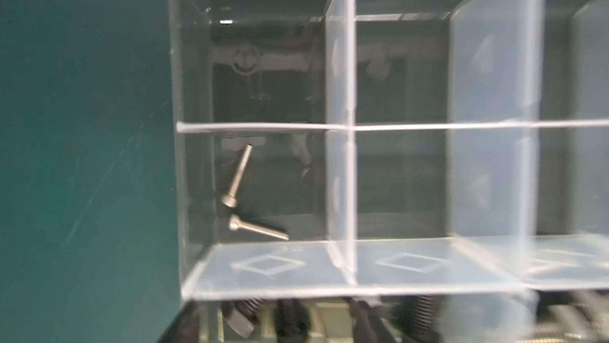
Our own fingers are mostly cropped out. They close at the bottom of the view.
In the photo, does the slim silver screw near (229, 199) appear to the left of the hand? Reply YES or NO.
YES

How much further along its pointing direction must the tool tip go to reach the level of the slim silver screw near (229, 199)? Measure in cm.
8.5 cm

